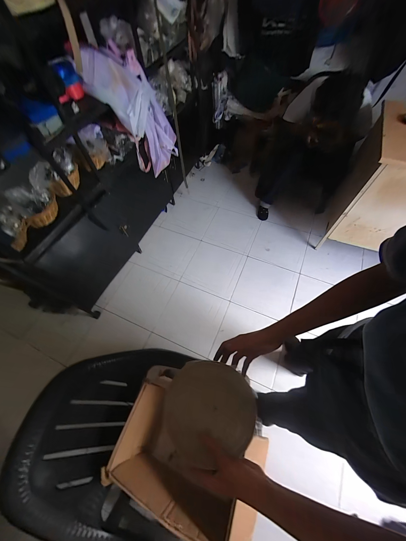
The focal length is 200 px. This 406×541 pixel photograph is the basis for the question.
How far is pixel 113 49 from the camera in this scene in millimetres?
873

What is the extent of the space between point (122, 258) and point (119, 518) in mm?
1317

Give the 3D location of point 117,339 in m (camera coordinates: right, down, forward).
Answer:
(-0.550, 0.447, 1.294)

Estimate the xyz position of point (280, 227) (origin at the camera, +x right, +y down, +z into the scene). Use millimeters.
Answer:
(643, -361, 1668)

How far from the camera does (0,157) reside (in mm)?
675

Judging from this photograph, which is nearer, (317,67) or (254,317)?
(254,317)

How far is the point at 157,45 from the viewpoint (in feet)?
3.146

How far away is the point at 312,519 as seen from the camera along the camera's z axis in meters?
0.280

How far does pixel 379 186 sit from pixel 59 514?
67.75 inches

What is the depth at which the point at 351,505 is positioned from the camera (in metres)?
0.879

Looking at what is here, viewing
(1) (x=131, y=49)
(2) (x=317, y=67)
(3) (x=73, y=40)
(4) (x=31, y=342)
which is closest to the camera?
(3) (x=73, y=40)

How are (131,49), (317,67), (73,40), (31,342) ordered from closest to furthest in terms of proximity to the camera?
(73,40), (131,49), (31,342), (317,67)

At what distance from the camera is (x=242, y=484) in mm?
312

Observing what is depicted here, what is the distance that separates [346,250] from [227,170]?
130.1 cm

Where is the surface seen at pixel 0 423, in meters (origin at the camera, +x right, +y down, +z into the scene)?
(-1.107, 0.838, 1.094)

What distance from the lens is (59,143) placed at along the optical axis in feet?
2.883

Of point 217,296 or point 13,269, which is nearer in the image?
point 13,269

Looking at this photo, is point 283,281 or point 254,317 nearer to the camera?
point 254,317

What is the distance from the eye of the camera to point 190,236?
1.662 meters

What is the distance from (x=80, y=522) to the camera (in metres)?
0.573

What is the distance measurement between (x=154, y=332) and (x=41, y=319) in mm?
782

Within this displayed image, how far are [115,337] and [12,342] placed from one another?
0.663m

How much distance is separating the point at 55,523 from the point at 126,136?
57.79 inches
